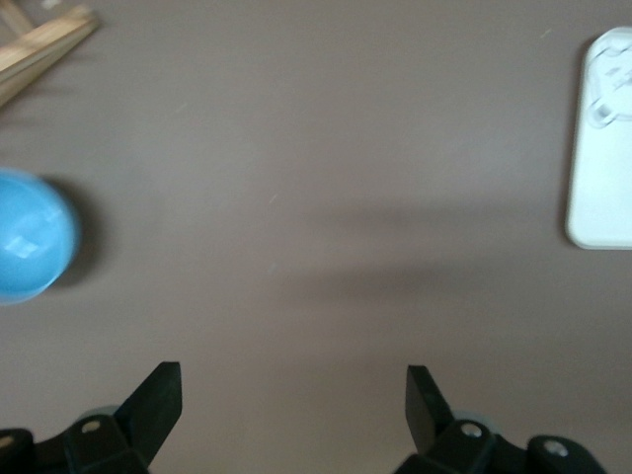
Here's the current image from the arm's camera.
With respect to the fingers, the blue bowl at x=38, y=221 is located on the left.
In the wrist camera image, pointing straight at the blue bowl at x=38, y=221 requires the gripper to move up.
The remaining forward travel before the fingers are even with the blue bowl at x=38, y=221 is 11 in.
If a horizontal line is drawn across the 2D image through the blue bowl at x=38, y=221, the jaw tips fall below it.
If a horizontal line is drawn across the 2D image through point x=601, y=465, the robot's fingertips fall above it.
